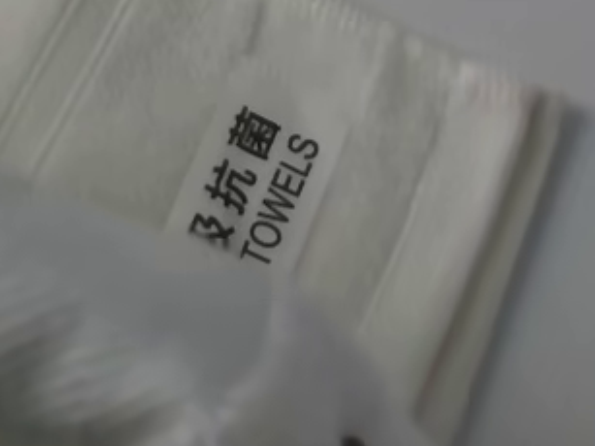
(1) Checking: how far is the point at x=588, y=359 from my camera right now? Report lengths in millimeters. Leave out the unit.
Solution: 263
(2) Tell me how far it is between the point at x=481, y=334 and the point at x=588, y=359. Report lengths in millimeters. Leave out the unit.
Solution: 25
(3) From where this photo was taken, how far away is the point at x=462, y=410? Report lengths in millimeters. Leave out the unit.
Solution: 255
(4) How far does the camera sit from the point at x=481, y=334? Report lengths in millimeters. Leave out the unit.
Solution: 257
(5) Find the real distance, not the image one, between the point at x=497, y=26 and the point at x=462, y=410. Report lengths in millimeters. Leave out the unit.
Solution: 90
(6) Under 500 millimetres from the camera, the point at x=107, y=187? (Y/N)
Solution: Y
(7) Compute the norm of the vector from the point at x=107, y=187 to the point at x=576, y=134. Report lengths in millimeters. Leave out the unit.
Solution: 109
